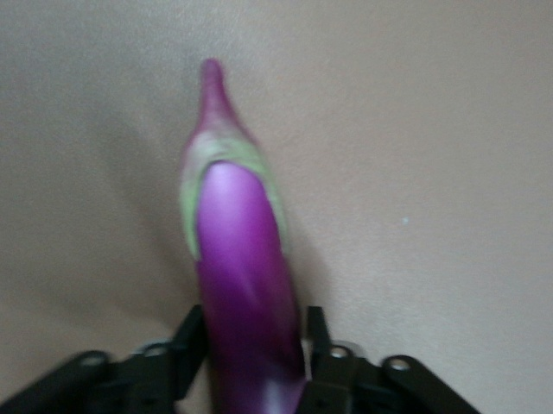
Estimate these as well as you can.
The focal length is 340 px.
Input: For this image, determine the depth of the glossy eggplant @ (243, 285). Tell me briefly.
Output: About 11.9 cm from the camera.
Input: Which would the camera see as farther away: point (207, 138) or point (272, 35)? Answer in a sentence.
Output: That would be point (272, 35).
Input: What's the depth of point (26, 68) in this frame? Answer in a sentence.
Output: The camera is 14.0 cm from point (26, 68).
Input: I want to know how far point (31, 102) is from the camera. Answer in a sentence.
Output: I'd say 14.1 cm.
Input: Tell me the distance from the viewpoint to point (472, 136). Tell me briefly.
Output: Somewhere near 15.4 cm.
